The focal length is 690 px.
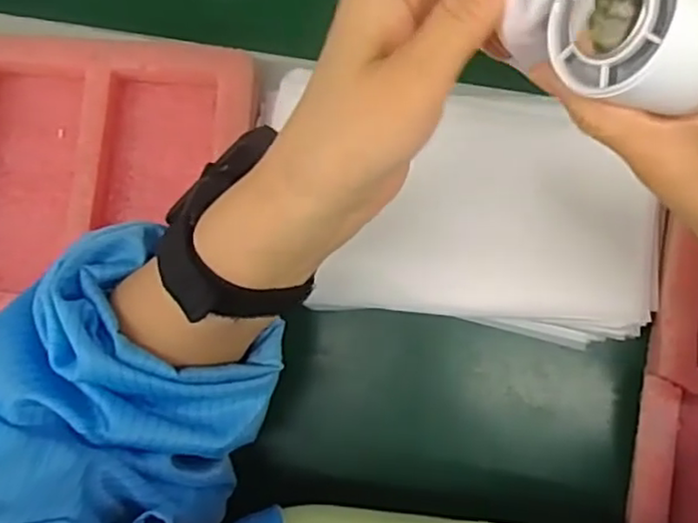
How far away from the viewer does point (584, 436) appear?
16.51 inches

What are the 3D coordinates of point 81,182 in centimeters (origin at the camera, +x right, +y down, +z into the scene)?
(-16.0, -4.9, 41.5)

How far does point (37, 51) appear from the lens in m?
0.425

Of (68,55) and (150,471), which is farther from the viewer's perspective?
(68,55)

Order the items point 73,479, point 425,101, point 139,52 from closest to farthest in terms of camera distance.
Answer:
point 425,101 < point 73,479 < point 139,52

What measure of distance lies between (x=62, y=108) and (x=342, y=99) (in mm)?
269

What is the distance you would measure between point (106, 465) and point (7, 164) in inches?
9.37

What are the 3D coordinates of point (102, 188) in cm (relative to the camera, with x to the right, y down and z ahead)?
(-15.2, -4.6, 42.8)

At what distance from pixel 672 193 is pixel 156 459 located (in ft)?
0.820

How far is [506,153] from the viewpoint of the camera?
16.83 inches

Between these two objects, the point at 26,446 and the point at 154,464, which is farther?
the point at 154,464

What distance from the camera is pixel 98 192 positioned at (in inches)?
16.75

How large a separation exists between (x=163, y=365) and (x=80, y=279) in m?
0.056

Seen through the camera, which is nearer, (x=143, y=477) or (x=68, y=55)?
(x=143, y=477)

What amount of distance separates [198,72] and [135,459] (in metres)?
0.227

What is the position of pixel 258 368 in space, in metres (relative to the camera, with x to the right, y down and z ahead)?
(-0.044, 0.052, 0.346)

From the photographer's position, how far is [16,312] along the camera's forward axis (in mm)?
319

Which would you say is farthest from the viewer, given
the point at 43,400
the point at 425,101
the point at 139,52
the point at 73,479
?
the point at 139,52

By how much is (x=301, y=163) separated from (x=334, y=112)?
0.076 ft

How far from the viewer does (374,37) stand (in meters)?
0.233

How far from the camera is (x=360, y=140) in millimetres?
236

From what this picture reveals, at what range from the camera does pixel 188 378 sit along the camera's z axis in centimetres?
31.4

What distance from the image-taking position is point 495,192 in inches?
16.97
